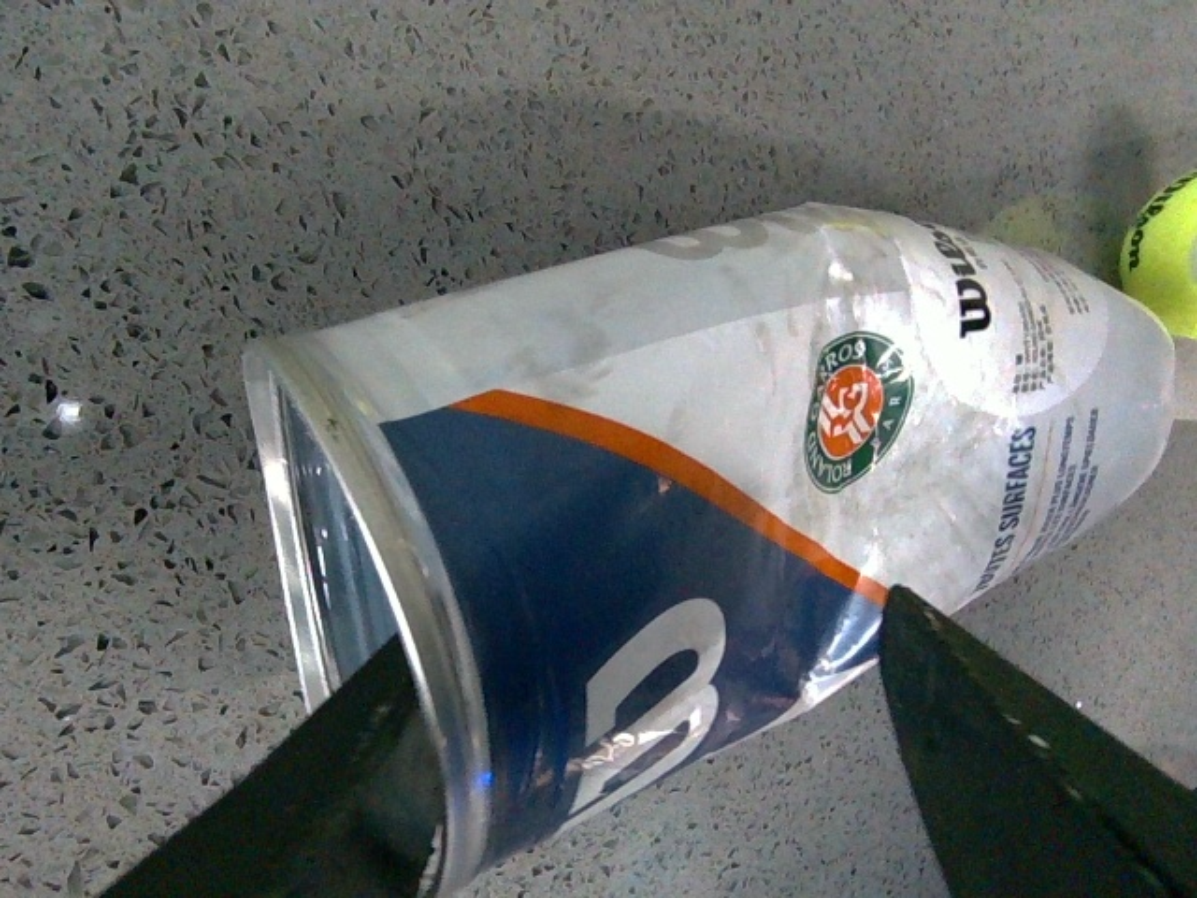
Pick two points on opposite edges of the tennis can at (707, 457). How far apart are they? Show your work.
True size: about 8.0 cm
Opposite edges: (601, 254), (830, 694)
Size in pixels = sqrt((830 - 601)^2 + (694 - 254)^2) = 496 px
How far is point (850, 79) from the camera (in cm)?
20.6
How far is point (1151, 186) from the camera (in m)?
0.321
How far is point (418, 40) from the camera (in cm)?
13.7
